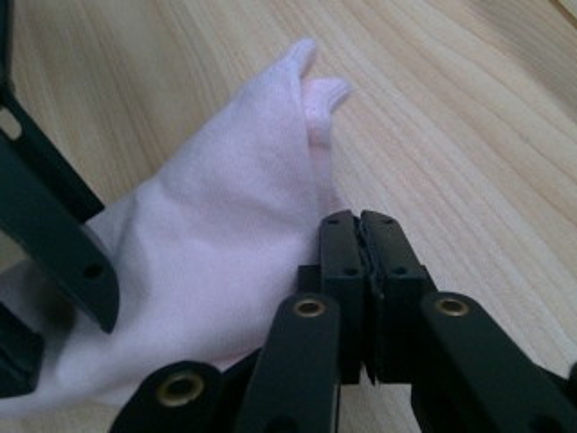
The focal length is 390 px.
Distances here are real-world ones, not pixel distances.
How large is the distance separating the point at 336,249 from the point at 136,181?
3.05 inches

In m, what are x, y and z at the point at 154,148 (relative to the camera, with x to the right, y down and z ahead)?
(-0.043, -0.022, 0.130)

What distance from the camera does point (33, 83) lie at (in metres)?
0.140

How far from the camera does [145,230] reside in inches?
3.20

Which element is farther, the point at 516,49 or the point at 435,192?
the point at 516,49

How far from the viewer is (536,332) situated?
10.6cm

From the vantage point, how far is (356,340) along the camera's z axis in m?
0.065

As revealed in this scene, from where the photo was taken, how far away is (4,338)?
0.073 metres

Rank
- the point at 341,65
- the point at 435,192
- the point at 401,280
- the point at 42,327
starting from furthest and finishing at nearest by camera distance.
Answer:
the point at 341,65 → the point at 435,192 → the point at 42,327 → the point at 401,280

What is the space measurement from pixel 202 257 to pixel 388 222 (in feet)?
0.132

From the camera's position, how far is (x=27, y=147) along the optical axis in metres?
0.076

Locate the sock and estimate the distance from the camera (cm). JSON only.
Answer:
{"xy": [211, 253], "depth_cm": 8.1}

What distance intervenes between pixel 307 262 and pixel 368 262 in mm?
15

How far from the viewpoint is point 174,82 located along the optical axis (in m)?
0.143

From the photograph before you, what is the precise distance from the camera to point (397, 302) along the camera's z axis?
61 millimetres

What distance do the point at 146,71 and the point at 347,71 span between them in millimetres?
73

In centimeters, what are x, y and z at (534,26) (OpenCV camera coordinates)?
(11.1, -8.6, 16.7)

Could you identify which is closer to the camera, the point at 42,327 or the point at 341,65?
the point at 42,327
